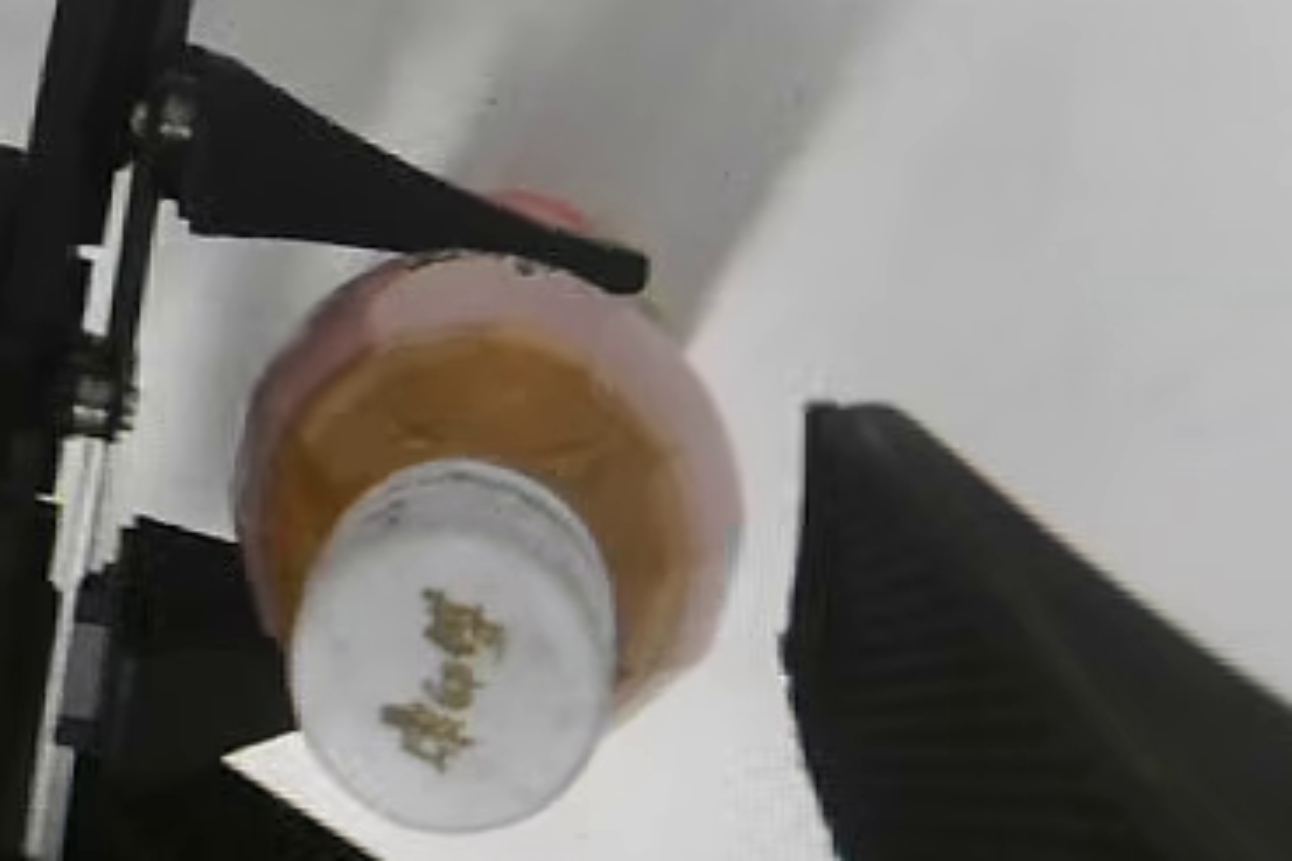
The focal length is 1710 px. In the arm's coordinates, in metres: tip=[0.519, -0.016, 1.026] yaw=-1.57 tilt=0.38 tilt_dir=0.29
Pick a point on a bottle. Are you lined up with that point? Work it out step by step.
Bottle: pixel (484, 488)
Spot straight below the gripper: (445, 357)
Offset right in the picture: about 0.006 m
Offset up in the picture: about -0.007 m
Picture right, in the arm's axes = (cos(yaw), sin(yaw)) = (cos(-1.57), sin(-1.57)) = (0.001, -1.000)
Picture up, in the arm's axes = (-sin(yaw), cos(yaw)) = (1.000, 0.001)
Move = offset right * picture right + offset up * picture up = 0.006 * (0.001, -1.000) + (-0.007) * (1.000, 0.001) = (-0.007, -0.006) m
New position = tip + move = (0.519, -0.016) + (-0.007, -0.006) = (0.512, -0.022) m
Length of the move = sqrt((-0.007)^2 + (-0.006)^2) = 0.009 m
Lined up (within 0.02 m)? 0.009 < 0.02, so yes
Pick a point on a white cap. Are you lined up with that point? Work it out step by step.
White cap: pixel (453, 621)
Spot straight below the gripper: (445, 357)
Offset right in the picture: about 0.003 m
Offset up in the picture: about -0.017 m
Picture right, in the arm's axes = (cos(yaw), sin(yaw)) = (cos(-1.57), sin(-1.57)) = (0.001, -1.000)
Picture up, in the arm's axes = (-sin(yaw), cos(yaw)) = (1.000, 0.001)
Move = offset right * picture right + offset up * picture up = 0.003 * (0.001, -1.000) + (-0.017) * (1.000, 0.001) = (-0.017, -0.003) m
New position = tip + move = (0.519, -0.016) + (-0.017, -0.003) = (0.502, -0.019) m
Length of the move = sqrt((-0.017)^2 + (-0.003)^2) = 0.017 m
Lined up (within 0.02 m)? 0.017 < 0.02, so yes
